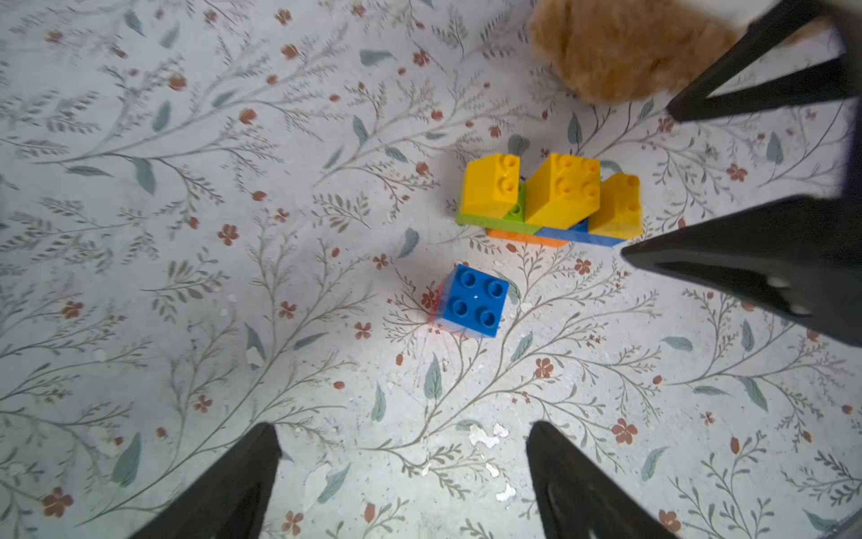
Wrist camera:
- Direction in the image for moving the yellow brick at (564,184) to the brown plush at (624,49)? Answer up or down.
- Up.
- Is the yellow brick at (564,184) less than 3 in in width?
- Yes.
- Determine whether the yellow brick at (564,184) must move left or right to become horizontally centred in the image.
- Left.
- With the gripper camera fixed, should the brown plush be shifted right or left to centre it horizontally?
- Left.
